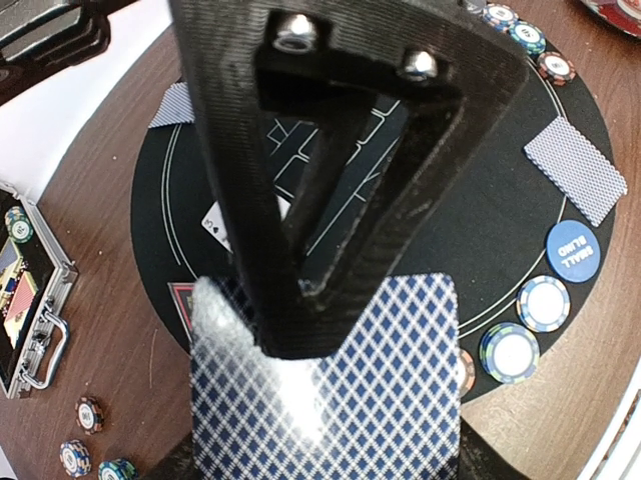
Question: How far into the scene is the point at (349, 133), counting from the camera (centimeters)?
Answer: 11.3 cm

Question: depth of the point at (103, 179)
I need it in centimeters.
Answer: 34.4 cm

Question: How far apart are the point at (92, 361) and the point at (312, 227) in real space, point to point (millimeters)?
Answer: 318 mm

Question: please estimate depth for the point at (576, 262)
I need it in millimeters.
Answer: 206 mm

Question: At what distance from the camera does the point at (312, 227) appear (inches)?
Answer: 4.6 in

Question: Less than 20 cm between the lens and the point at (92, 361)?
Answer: no

